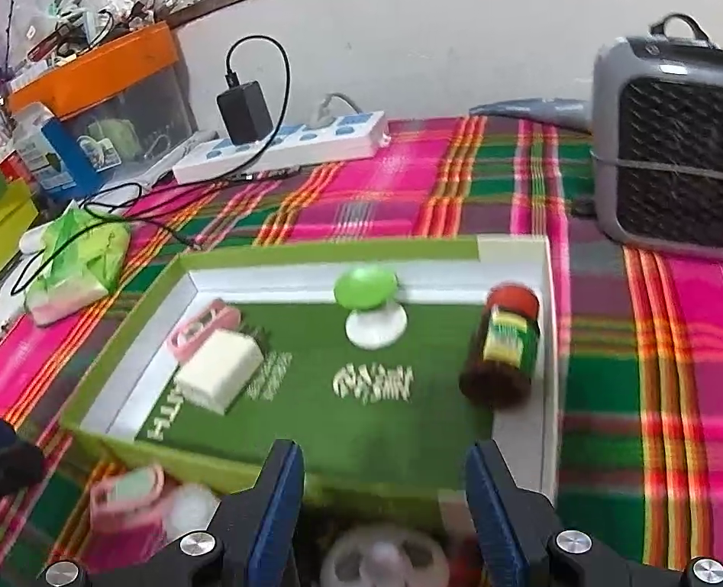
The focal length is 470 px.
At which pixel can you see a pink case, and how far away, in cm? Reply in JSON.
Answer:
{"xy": [128, 495], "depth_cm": 18.0}

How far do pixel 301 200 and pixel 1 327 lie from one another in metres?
0.369

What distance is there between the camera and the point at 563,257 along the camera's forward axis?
27.0cm

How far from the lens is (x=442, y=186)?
0.376m

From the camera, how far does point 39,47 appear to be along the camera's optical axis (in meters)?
0.527

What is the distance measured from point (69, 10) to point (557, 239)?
782mm

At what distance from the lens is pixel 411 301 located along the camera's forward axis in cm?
26.6

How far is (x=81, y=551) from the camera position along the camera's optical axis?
0.597ft

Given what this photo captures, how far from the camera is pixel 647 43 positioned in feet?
0.621

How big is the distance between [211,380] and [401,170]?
0.270 metres

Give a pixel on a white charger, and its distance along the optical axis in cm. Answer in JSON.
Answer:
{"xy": [220, 373], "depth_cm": 23.0}

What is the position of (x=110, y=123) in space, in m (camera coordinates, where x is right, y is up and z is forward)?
(-0.375, 0.261, 0.600)

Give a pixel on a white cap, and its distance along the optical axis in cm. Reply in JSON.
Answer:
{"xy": [193, 507], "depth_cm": 17.5}

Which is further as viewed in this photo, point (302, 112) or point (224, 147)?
point (302, 112)

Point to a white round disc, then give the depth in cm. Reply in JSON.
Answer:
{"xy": [384, 572], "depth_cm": 13.4}

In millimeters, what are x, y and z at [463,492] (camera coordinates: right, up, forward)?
(33, -64, 140)

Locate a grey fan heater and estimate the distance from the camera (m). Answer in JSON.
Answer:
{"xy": [685, 144], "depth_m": 0.200}

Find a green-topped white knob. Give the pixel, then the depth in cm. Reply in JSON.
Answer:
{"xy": [369, 301], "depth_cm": 23.2}

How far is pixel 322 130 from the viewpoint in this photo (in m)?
0.480

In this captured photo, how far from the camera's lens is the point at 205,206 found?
0.463 m

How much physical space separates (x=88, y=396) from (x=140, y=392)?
0.120 feet

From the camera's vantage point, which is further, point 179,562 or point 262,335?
point 262,335

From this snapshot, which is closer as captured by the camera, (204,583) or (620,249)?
(204,583)
